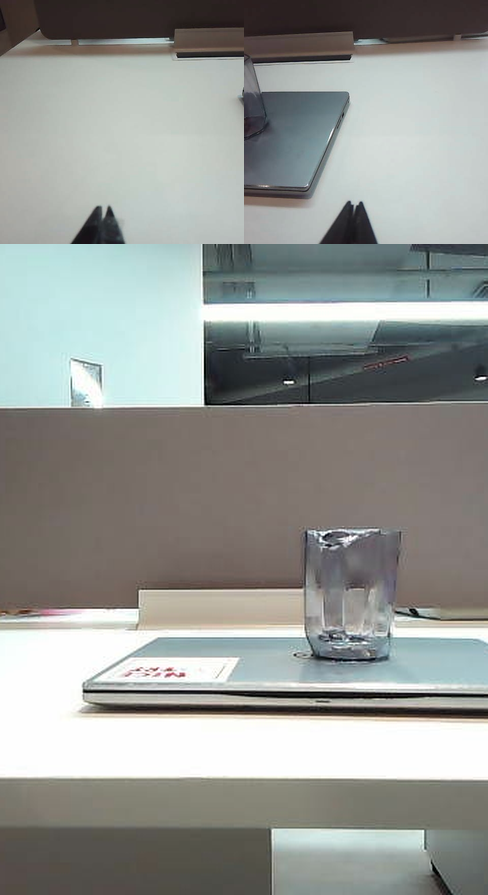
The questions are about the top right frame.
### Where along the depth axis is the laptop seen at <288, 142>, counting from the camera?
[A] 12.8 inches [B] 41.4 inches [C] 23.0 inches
A

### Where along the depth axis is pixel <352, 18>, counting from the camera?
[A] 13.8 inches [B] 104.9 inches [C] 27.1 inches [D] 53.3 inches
C

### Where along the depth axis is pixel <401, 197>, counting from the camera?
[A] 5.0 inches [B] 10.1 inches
B

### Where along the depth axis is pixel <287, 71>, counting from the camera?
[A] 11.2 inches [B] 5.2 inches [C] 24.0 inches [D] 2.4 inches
C

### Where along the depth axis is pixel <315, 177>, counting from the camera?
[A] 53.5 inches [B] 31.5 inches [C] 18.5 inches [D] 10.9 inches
D

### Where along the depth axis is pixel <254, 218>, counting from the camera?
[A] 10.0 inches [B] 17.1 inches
A

